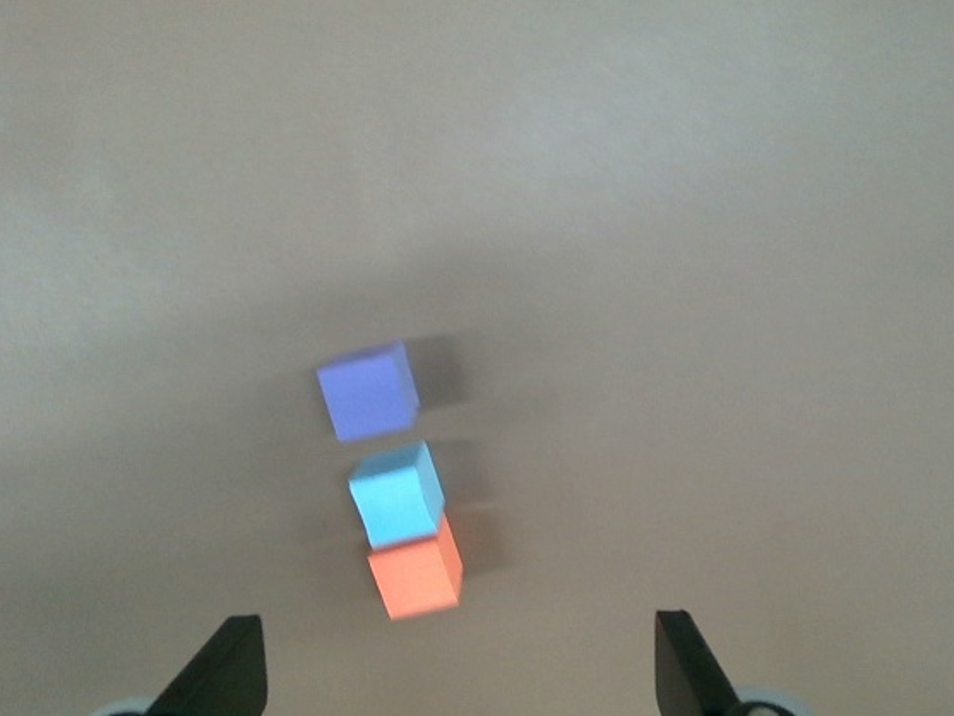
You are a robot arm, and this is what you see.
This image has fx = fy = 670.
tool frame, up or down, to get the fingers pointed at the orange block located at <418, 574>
Down.
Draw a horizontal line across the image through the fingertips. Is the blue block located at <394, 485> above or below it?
Above.
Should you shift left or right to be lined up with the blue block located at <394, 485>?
Left.
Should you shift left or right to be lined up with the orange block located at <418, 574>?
Left.
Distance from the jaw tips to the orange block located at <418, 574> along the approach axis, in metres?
0.391 metres.
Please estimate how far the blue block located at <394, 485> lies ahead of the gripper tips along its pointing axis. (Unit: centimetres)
37.3 centimetres.
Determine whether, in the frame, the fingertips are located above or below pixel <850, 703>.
Above.
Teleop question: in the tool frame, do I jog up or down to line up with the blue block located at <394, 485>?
Down.
